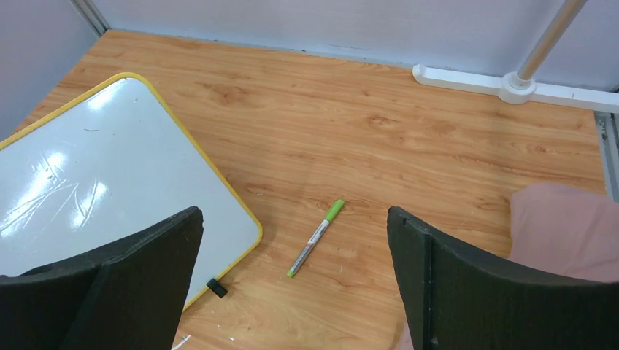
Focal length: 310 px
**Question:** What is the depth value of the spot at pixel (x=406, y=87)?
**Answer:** 0.620 m.

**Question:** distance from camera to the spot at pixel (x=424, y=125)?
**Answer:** 0.568 m.

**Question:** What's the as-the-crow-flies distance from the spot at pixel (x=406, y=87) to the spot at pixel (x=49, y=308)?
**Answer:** 0.641 m.

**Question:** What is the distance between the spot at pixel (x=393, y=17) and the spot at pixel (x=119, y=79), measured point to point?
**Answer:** 0.486 m.

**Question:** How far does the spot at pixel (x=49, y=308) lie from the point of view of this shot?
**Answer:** 0.062 m.

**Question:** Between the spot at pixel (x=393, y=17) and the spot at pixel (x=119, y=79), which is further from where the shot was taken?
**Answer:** The spot at pixel (x=393, y=17).

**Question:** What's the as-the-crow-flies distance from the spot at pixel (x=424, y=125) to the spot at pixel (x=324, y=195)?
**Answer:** 0.228 m.

